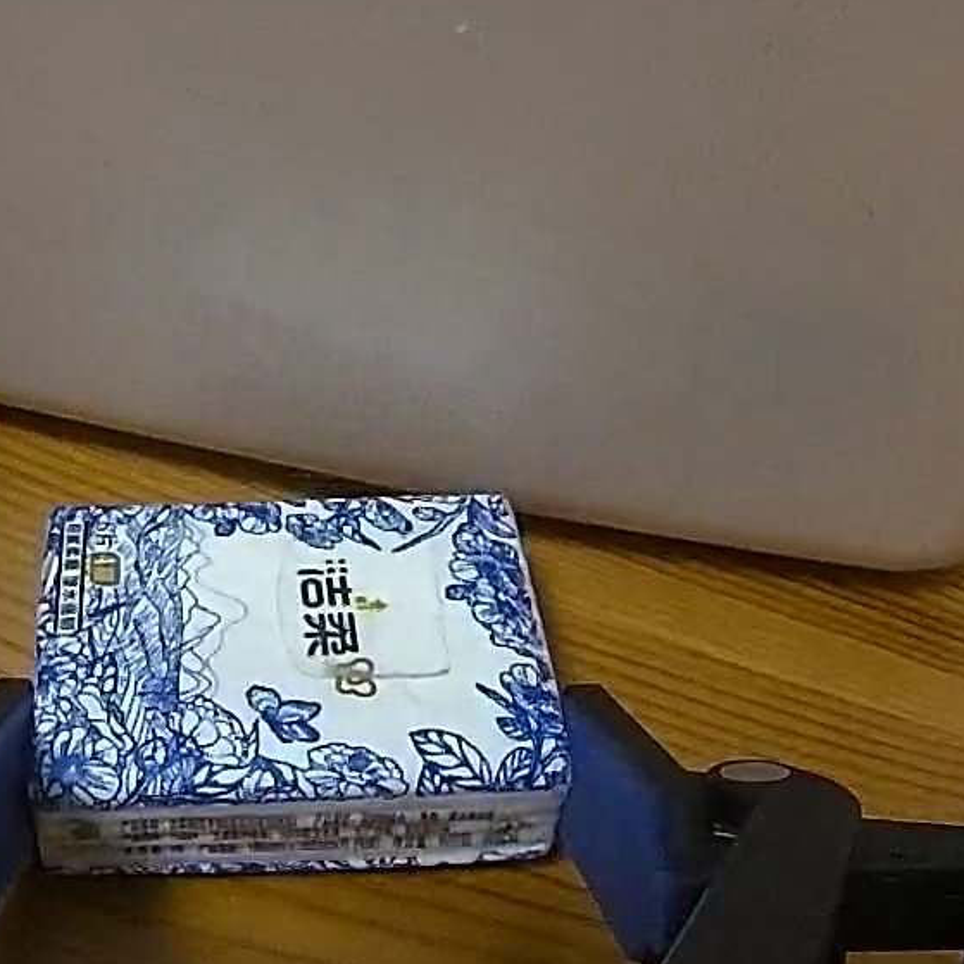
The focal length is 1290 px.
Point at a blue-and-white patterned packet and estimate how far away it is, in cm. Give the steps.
Pixel: (314, 680)
Opposite edges: (35, 688), (554, 679)
Apparent size = sqrt((554 - 35)^2 + (688 - 679)^2) = 519 px
Actual size ≈ 5.5 cm
Depth = focal length * actual size / apparent size = 1290 * 5.5 / 519 = 13.7 cm
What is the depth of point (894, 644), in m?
0.195
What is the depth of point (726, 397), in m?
0.172
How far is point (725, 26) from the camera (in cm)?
13.2
